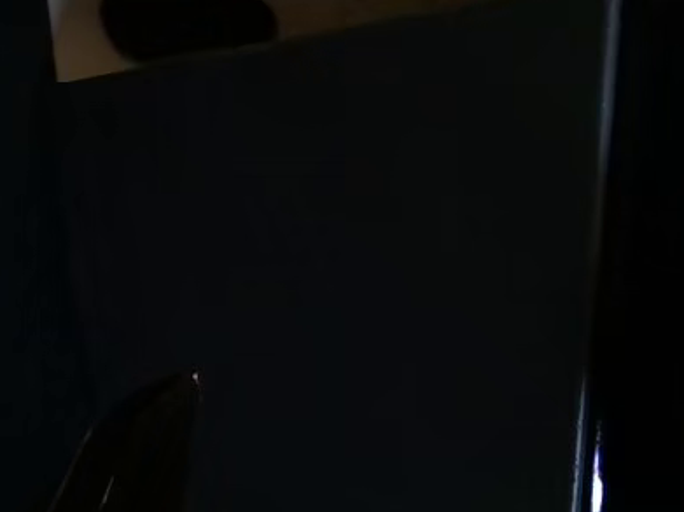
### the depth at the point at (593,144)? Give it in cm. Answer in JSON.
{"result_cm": 21.9}

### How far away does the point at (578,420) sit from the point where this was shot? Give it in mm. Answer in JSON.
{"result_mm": 234}

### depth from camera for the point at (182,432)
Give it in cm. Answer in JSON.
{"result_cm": 9.6}

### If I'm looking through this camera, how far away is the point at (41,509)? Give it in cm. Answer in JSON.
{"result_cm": 7.6}

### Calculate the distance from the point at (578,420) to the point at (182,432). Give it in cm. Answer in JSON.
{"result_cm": 17.3}

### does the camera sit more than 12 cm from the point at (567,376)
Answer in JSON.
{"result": true}

